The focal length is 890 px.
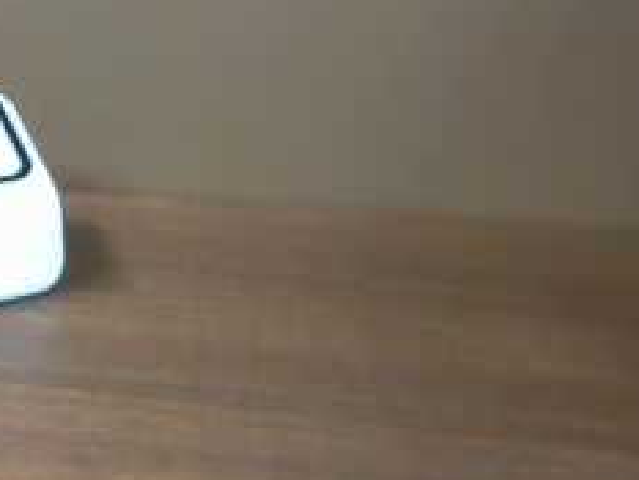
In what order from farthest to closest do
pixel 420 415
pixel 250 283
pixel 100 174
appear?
pixel 100 174 > pixel 250 283 > pixel 420 415

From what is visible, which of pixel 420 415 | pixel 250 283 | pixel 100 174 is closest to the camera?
pixel 420 415

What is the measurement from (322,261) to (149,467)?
22.1 cm

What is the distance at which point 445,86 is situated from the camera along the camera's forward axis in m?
0.605

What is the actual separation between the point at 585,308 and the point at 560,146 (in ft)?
0.417

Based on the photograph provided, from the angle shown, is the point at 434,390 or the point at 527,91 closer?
the point at 434,390

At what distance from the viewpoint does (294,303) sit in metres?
0.516

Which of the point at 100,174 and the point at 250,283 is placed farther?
the point at 100,174

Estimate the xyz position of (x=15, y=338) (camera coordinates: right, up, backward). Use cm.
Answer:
(-15.7, -5.1, -44.2)

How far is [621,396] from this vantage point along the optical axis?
0.482 metres

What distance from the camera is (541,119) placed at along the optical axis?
623mm

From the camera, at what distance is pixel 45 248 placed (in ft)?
1.553

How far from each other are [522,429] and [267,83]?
27.5cm

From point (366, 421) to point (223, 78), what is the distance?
26.3 cm

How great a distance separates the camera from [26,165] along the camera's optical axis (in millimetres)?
476

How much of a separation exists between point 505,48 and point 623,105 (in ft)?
0.294

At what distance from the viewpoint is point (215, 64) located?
58.3 cm

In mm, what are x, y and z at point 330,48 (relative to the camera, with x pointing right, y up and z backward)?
(5, 125, -585)

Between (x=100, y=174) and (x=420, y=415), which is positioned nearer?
(x=420, y=415)

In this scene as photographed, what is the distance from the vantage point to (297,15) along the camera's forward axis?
57.2 centimetres

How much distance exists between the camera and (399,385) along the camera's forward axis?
0.458 m

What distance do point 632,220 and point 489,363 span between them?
0.229 metres

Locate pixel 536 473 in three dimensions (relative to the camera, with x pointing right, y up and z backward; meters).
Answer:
(0.091, -0.101, -0.414)
